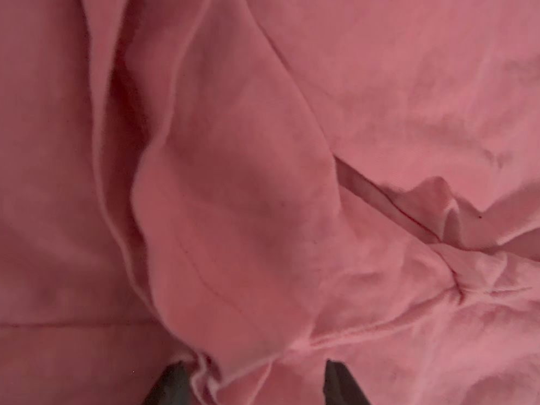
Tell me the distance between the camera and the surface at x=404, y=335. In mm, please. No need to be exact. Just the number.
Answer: 147
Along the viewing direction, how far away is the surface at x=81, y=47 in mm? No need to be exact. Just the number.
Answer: 82
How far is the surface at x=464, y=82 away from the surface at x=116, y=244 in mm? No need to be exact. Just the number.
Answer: 139
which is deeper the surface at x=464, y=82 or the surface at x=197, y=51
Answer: surface at x=464, y=82
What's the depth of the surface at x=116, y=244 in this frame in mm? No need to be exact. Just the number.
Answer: 98
